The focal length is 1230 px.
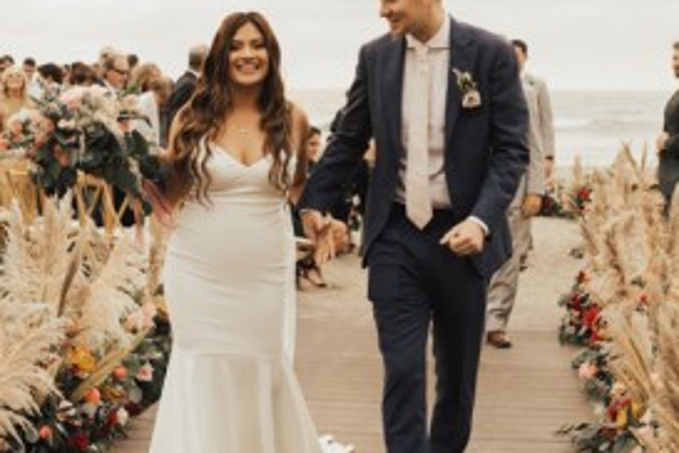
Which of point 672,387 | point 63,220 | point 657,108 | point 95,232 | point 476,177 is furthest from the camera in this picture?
point 657,108

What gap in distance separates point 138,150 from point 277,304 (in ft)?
2.76

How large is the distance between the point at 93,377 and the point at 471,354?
2.24m

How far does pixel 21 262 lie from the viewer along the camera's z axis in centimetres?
609

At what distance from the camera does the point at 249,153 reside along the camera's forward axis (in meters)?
4.85

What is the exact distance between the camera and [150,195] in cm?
499

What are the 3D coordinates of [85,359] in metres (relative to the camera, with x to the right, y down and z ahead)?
(-1.28, 0.67, 6.16)

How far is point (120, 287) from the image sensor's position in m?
7.05

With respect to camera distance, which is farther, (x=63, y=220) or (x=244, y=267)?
(x=63, y=220)

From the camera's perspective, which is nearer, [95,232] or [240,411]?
[240,411]

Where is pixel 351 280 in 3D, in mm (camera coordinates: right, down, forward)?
(125, 556, 12912)

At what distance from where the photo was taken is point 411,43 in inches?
177

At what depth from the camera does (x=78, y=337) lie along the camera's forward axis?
20.4 ft

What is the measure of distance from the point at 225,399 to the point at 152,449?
1.15ft

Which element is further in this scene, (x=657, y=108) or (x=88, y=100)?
(x=657, y=108)

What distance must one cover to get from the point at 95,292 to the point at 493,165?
2.56 meters

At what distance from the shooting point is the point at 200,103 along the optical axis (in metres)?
4.89

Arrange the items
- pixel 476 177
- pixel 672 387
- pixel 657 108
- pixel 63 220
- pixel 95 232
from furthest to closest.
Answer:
1. pixel 657 108
2. pixel 95 232
3. pixel 63 220
4. pixel 476 177
5. pixel 672 387

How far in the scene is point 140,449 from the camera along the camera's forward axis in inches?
245

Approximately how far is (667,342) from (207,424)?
203 centimetres

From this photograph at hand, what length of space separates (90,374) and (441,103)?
2.58 metres

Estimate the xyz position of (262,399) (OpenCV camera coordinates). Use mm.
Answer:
(-308, 685, 4904)

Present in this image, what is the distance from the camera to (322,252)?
185 inches
